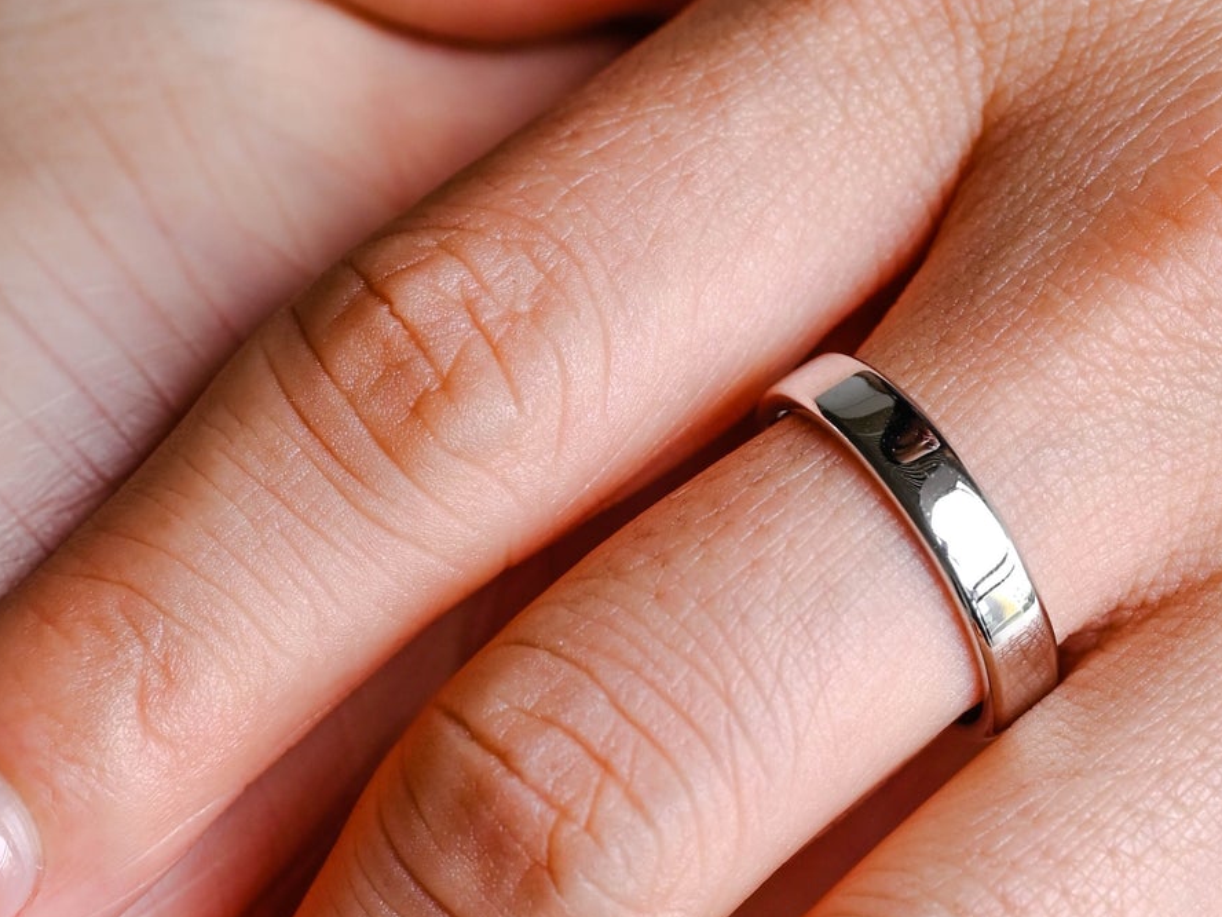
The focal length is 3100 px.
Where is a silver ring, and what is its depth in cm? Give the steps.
Position in the image: (939, 523)
Edges: (827, 357), (1046, 691)
Size in pixels = √((1046 - 827)² + (691 - 357)²) = 399 px
Real size ≈ 1.9 cm
Depth = focal length · real size / size in pixels = 3100 · 1.9 / 399 = 14.8 cm
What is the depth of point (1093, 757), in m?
0.146
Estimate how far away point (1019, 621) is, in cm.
14.8
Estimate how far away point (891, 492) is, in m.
0.147
